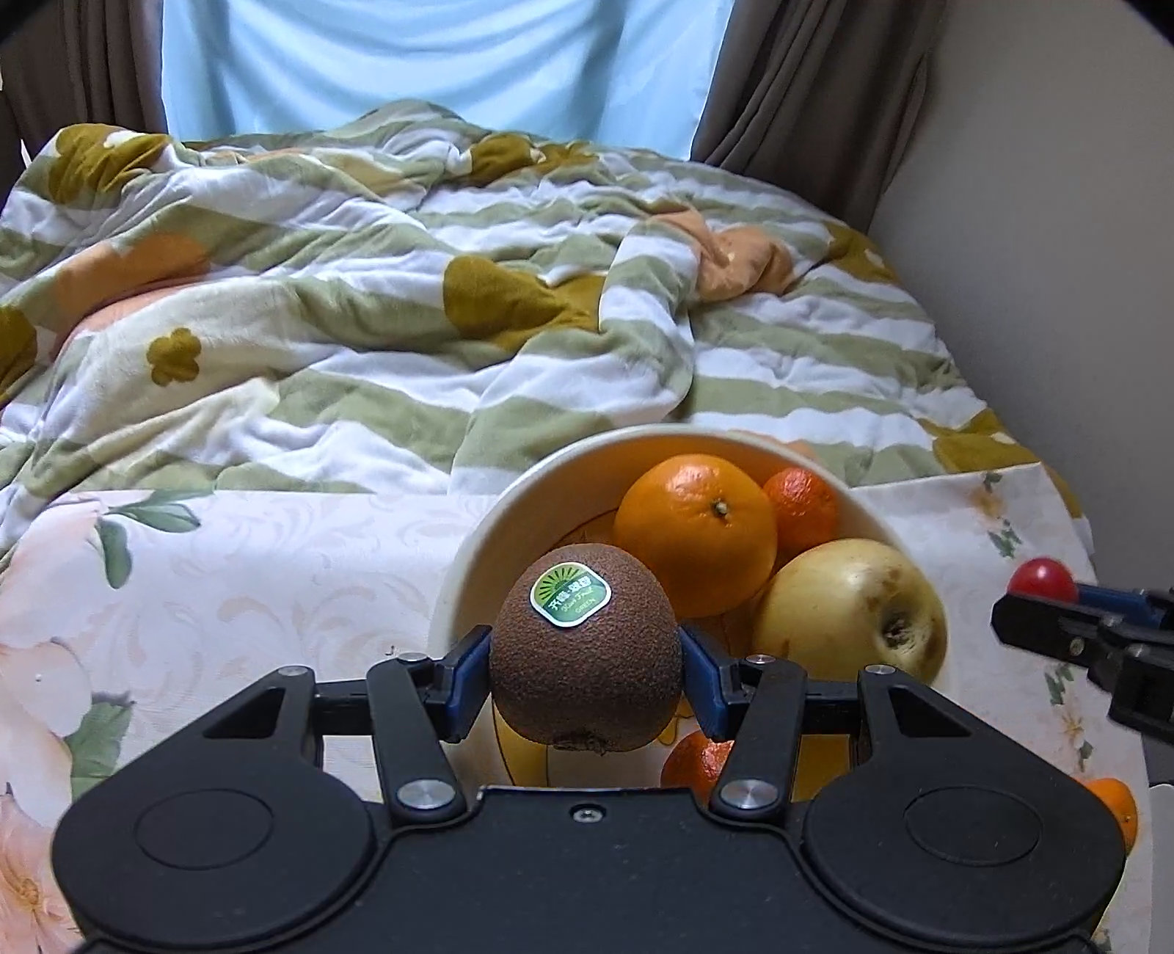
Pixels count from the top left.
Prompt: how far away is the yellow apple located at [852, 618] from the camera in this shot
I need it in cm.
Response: around 14.9 centimetres

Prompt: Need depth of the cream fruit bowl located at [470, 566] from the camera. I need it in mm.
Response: around 167 millimetres

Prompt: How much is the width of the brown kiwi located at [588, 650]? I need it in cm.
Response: around 4.5 centimetres

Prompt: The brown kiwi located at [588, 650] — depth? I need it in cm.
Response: around 11.7 centimetres

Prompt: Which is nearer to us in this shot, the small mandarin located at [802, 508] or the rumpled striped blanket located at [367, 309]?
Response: the small mandarin

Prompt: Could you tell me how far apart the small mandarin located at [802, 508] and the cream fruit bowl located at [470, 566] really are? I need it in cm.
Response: around 12.2 centimetres

